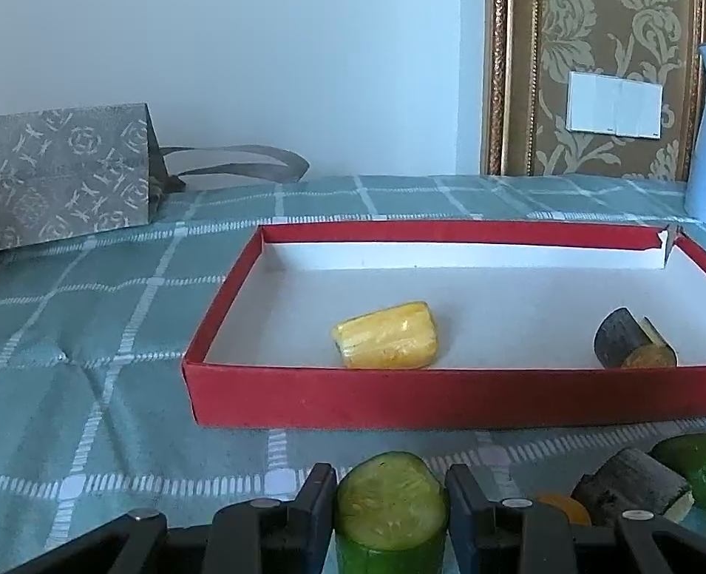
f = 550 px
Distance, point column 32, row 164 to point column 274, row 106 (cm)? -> 39.2 centimeters
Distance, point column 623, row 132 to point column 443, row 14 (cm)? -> 32.5 centimeters
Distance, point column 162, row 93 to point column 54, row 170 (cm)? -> 31.8 centimeters
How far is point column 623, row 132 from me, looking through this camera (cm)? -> 75.9 centimeters
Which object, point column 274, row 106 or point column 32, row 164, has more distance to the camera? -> point column 274, row 106
